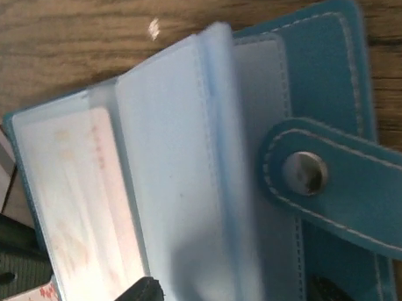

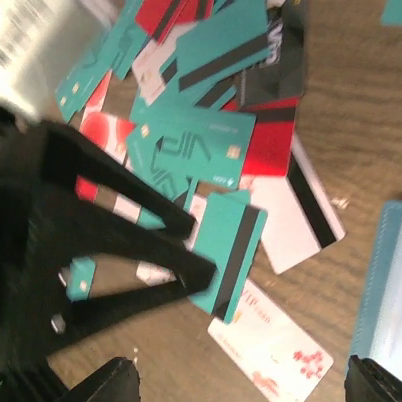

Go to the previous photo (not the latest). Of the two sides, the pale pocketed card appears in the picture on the left.
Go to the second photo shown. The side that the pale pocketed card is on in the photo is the right.
